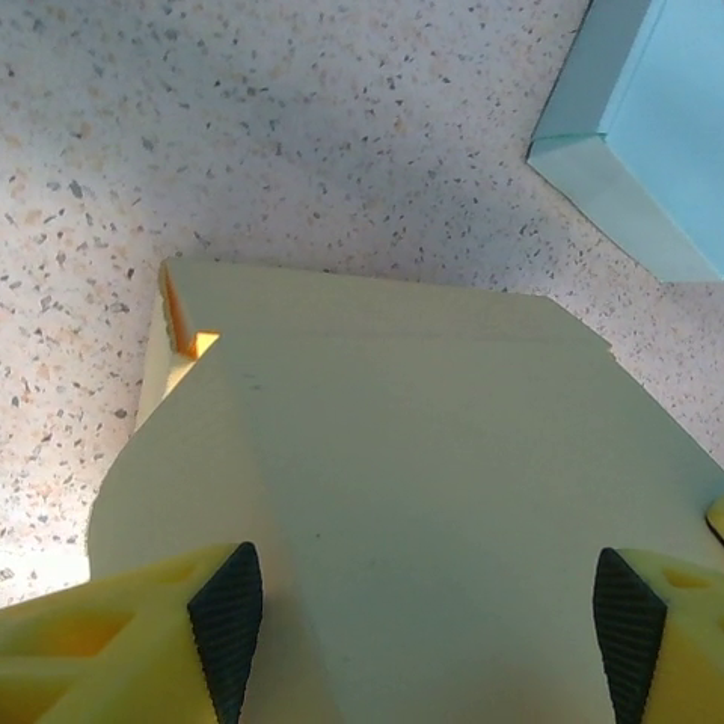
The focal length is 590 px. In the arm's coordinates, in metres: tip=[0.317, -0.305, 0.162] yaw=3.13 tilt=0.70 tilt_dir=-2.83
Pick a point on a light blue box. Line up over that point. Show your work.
Light blue box: pixel (662, 131)
Going straight down, the gripper lands at: (382, 541)
Error right in the picture ≈ 0.220 m
Error up in the picture ≈ 0.090 m
Picture right, in the arm's axes = (cos(yaw), sin(yaw)) = (cos(3.13), sin(3.13)) = (-1.000, 0.012)
Picture up, in the arm's axes = (-sin(yaw), cos(yaw)) = (-0.012, -1.000)
Move = error right × picture right + error up × picture up = 0.220 × (-1.000, 0.012) + 0.090 × (-0.012, -1.000) = (-0.221, -0.087) m
Target = tip + move = (0.317, -0.305) + (-0.221, -0.087) = (0.096, -0.392) m
Distance to move = √((-0.221)² + (-0.087)²) = 0.238 m
Lined up before the move (within 0.02 m)? 0.238 ≥ 0.02, so no
